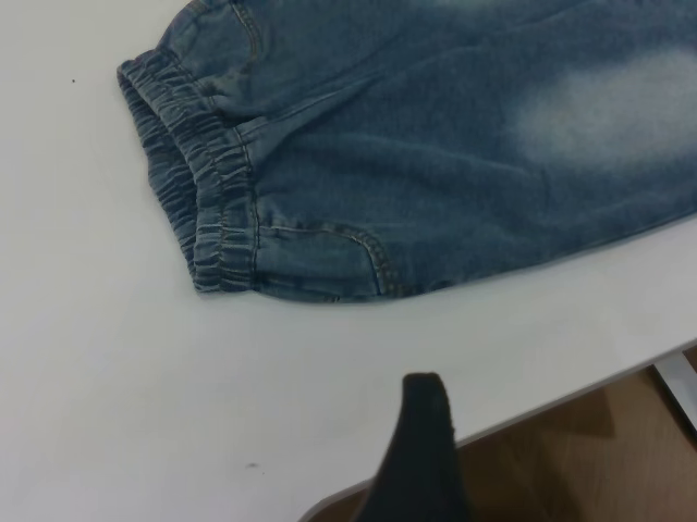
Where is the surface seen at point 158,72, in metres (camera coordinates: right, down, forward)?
(-0.155, -0.155, 0.529)

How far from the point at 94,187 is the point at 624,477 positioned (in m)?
0.925

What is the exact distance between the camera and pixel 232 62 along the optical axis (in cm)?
52.9

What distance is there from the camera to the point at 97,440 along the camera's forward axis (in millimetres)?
425

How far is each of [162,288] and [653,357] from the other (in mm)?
336

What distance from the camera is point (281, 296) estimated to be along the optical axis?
0.468 metres

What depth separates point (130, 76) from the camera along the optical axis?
53.3 centimetres

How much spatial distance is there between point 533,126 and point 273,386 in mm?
266

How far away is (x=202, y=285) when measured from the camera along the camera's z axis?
46.8 centimetres

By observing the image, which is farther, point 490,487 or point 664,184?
point 490,487

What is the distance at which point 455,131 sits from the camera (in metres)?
0.492

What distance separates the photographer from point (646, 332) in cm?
44.2

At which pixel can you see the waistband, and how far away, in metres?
(208, 185), 0.484 metres

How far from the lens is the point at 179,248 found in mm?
497

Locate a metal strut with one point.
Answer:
[677,387]

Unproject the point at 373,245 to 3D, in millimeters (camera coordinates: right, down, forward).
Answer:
(12, -17, 466)

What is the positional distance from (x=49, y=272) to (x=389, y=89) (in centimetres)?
28.6
